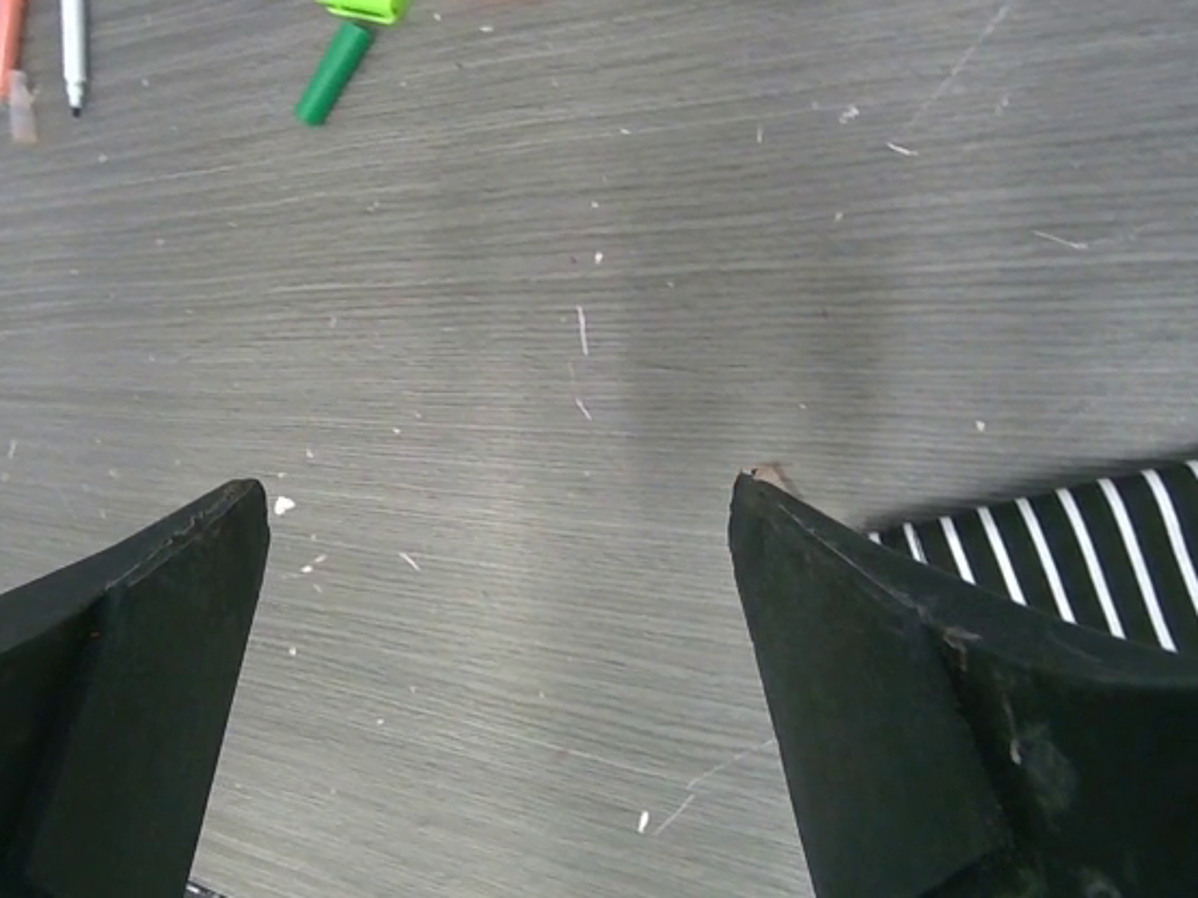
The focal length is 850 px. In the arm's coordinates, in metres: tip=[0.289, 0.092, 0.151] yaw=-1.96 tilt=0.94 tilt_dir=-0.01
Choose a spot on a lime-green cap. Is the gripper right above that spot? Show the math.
Lime-green cap: pixel (376, 1)
Spot straight below the gripper: (692, 434)
Offset right in the image: about -0.111 m
Offset up in the image: about 0.154 m
Image right, in the arm's axes = (cos(yaw), sin(yaw)) = (cos(-1.96), sin(-1.96)) = (-0.379, -0.925)
Image up, in the arm's axes = (-sin(yaw), cos(yaw)) = (0.925, -0.379)
Move = offset right * image right + offset up * image up = -0.111 * (-0.379, -0.925) + 0.154 * (0.925, -0.379) = (0.185, 0.044) m
New position = tip + move = (0.289, 0.092) + (0.185, 0.044) = (0.474, 0.136) m
Distance to move = sqrt(0.185^2 + 0.044^2) = 0.190 m
Lined up (within 0.02 m)? 0.190 >= 0.02, so no
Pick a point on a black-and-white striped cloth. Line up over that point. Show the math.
Black-and-white striped cloth: pixel (1101, 553)
Spot straight below the gripper: (692, 434)
Offset right in the image: about 0.108 m
Offset up in the image: about -0.025 m
Image right, in the arm's axes = (cos(yaw), sin(yaw)) = (cos(-1.96), sin(-1.96)) = (-0.379, -0.925)
Image up, in the arm's axes = (-sin(yaw), cos(yaw)) = (0.925, -0.379)
Move = offset right * image right + offset up * image up = 0.108 * (-0.379, -0.925) + (-0.025) * (0.925, -0.379) = (-0.064, -0.090) m
New position = tip + move = (0.289, 0.092) + (-0.064, -0.090) = (0.225, 0.002) m
Distance to move = sqrt((-0.064)^2 + (-0.090)^2) = 0.110 m
Lined up to begin with (within 0.02 m)? 0.110 >= 0.02, so no
